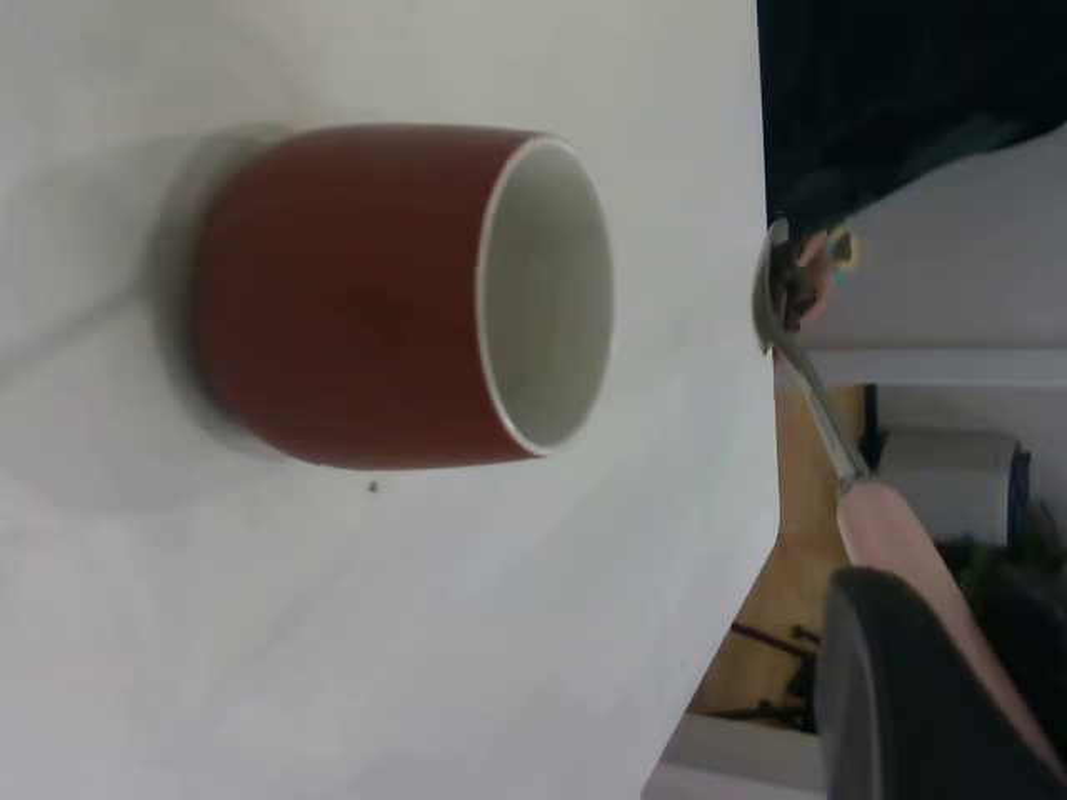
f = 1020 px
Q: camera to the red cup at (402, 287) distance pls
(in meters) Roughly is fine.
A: 0.23 meters
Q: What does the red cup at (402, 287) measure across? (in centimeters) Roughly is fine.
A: 11 centimeters
